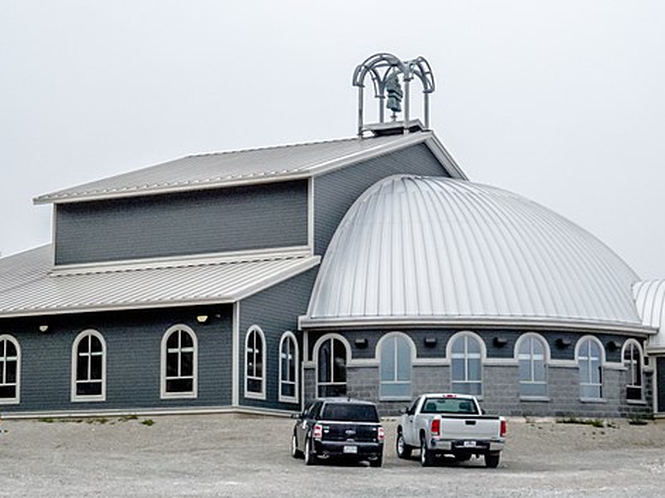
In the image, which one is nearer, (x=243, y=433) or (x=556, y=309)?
(x=243, y=433)

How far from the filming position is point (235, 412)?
40.1m

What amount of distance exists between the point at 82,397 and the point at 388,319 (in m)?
9.57

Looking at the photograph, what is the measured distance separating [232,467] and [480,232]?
63.7ft

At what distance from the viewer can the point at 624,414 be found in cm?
4532

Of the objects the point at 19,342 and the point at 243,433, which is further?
the point at 19,342

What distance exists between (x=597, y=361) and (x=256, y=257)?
11491mm

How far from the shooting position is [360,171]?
48897mm

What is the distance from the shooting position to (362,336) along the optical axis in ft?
140

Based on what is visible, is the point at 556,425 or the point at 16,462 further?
the point at 556,425

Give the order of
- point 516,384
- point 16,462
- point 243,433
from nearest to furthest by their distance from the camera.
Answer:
1. point 16,462
2. point 243,433
3. point 516,384

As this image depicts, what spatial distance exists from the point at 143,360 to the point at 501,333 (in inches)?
427

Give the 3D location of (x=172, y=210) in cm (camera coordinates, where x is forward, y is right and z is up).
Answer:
(4791, -542, 129)

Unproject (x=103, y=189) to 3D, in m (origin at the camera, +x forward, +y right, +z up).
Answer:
(49.17, -7.97, 2.07)

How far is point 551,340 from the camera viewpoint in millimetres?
43394

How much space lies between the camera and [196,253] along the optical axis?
47081 millimetres

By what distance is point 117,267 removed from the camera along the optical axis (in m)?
48.3

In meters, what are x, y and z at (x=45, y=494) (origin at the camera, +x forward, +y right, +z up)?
(21.54, -4.37, -3.75)

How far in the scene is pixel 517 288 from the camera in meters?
43.7

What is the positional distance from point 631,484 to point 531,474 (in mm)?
3433

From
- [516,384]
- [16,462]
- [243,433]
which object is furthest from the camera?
[516,384]

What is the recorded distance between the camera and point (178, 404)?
41.0 metres

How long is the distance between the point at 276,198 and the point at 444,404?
50.8 feet
